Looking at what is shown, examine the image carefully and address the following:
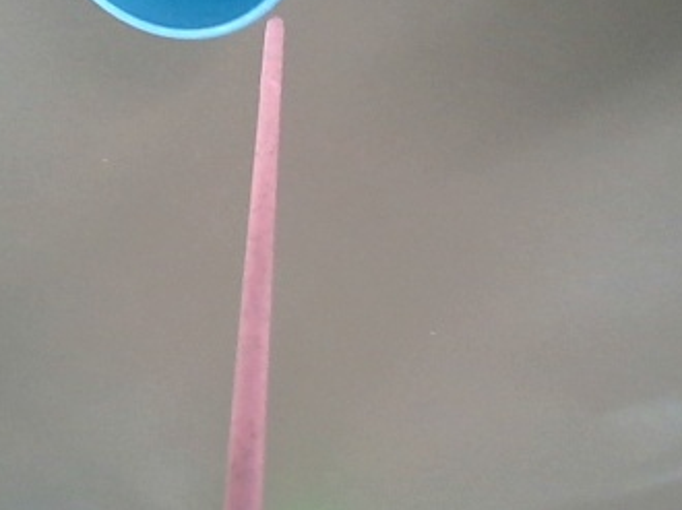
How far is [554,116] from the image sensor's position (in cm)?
37.1

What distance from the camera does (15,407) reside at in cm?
53.7

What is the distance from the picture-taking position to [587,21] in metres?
0.342

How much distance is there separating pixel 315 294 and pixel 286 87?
0.417ft

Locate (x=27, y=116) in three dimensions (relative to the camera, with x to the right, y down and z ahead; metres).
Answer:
(-0.155, -0.068, 0.390)

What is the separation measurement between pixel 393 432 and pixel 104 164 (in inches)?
9.98

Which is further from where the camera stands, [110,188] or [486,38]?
[110,188]

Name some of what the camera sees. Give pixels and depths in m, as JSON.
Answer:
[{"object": "chopstick", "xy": [251, 327], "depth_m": 0.165}]

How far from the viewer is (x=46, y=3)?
1.157 ft

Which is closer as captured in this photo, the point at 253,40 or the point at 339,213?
the point at 253,40

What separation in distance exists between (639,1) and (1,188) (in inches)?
12.66

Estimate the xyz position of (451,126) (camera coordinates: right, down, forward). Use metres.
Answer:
(0.051, -0.059, 0.378)

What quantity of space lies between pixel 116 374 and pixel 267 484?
0.465 ft

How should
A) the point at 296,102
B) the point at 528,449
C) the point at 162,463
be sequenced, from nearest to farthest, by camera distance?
the point at 296,102 < the point at 528,449 < the point at 162,463

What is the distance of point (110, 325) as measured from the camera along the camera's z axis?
1.568 feet

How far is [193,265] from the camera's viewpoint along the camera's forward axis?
0.443 metres

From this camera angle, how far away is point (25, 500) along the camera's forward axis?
0.609 metres

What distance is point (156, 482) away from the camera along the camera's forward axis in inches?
22.75
